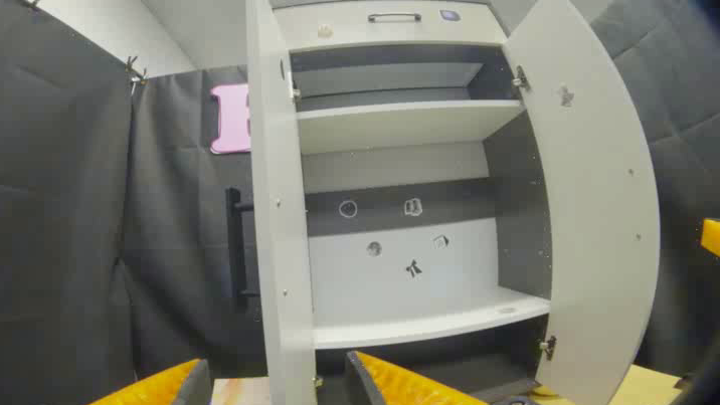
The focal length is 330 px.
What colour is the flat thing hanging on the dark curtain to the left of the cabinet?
Pink
From the camera's point of view, is the point at (384, 288) or the tall pale cabinet located at (396, 21) farther away?
point at (384, 288)
Order the point at (103, 99) and the point at (59, 214) by distance to the camera: which is closest?
point at (59, 214)
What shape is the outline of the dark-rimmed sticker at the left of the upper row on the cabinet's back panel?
Round
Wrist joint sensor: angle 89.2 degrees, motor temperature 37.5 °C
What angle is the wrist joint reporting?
89.2 degrees
I want to know how far the point at (338, 243) is from the camera. Measure in centimetres. Just the number.
80.7
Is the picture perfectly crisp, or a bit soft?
A bit soft and grainy
